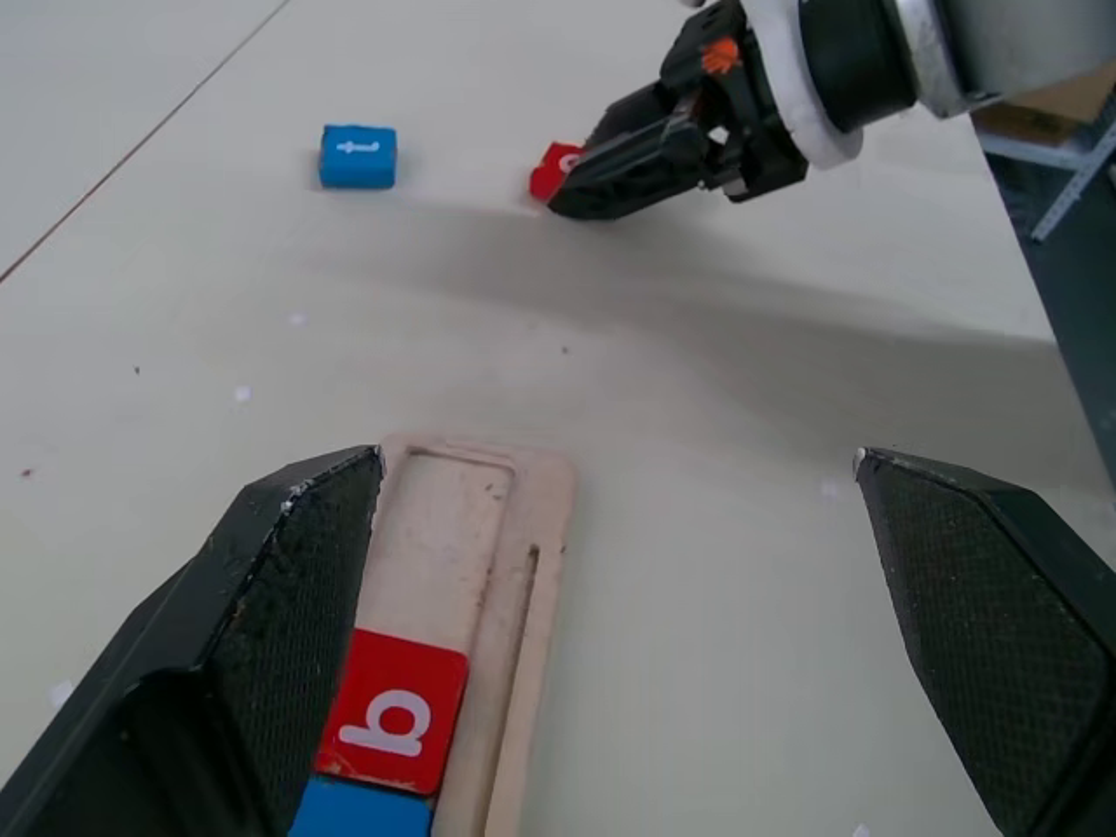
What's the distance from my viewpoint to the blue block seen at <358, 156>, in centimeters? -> It's roughly 27.2 centimeters from the lens.
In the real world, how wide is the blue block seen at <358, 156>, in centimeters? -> Somewhere near 2.9 centimeters.
